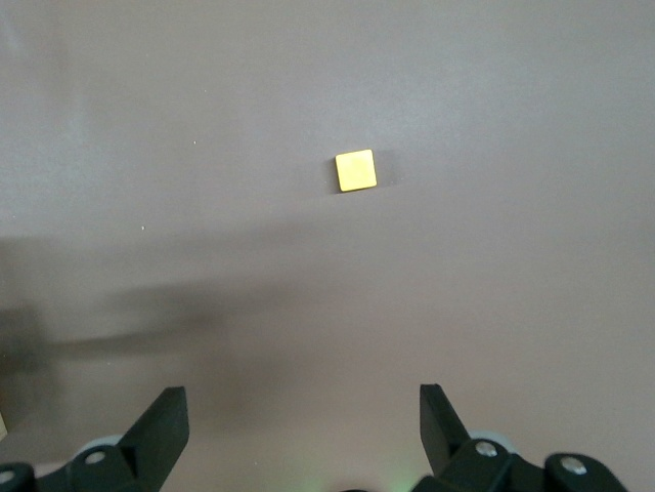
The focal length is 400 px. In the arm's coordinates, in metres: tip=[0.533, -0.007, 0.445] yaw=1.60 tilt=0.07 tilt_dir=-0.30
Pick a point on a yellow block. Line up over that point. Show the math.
Yellow block: pixel (355, 169)
Going straight down, the gripper lands at: (327, 232)
Offset right in the image ≈ 0.041 m
Offset up in the image ≈ 0.093 m
Image right, in the arm's axes = (cos(yaw), sin(yaw)) = (cos(1.60), sin(1.60)) = (-0.029, 1.000)
Image up, in the arm's axes = (-sin(yaw), cos(yaw)) = (-1.000, -0.029)
Move = offset right × image right + offset up × image up = 0.041 × (-0.029, 1.000) + 0.093 × (-1.000, -0.029) = (-0.094, 0.038) m
Target = tip + move = (0.533, -0.007) + (-0.094, 0.038) = (0.439, 0.031) m
Distance to move = √((-0.094)² + 0.038²) = 0.101 m
Lined up before the move (within 0.02 m)? 0.101 ≥ 0.02, so no
